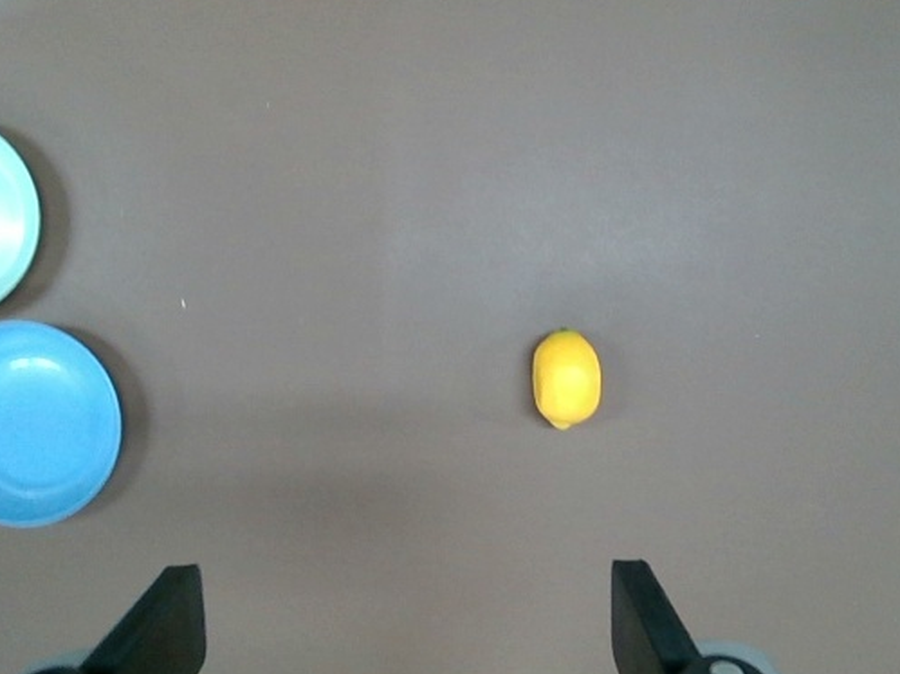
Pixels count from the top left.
how long is the thing, the lemon near (567, 372)
A) 3.4 centimetres B) 9.1 centimetres C) 14.8 centimetres D) 5.6 centimetres
B) 9.1 centimetres
What's the minimum gripper opening that fits around the lemon near (567, 372)?
A) 11.2 centimetres B) 6.0 centimetres
B) 6.0 centimetres
Depth of the blue plate near (18, 422) from the viewer?
A) 98.8 centimetres B) 68.0 centimetres
B) 68.0 centimetres
Say the depth of the lemon near (567, 372).
A) 233.5 centimetres B) 121.1 centimetres C) 450.4 centimetres D) 62.8 centimetres
D) 62.8 centimetres
